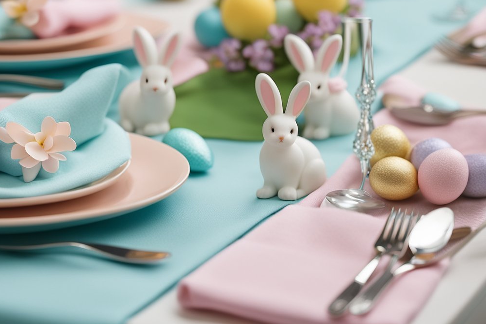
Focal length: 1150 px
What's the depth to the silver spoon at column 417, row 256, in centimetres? ~85.2cm
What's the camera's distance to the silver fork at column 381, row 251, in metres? ~0.853m
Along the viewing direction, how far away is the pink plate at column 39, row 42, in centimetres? ~127.7cm
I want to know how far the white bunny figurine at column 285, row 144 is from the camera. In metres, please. ~0.949m
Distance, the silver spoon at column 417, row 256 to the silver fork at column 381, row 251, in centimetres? ~2.7cm
